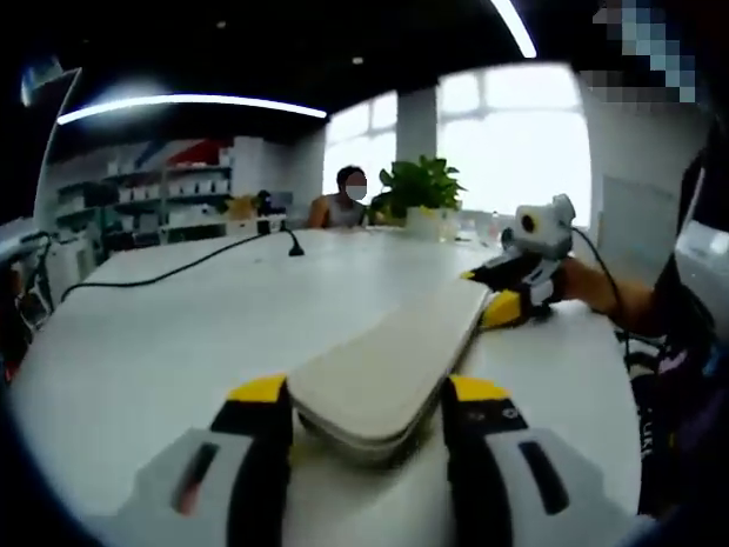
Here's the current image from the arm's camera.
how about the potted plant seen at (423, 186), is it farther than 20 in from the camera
yes

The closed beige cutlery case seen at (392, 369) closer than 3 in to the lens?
no

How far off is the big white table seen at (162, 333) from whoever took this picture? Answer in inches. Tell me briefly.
About 6.6 in from the camera.

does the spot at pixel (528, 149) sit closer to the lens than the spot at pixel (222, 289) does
no

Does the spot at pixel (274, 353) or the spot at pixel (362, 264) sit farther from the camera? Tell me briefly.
The spot at pixel (362, 264) is farther.

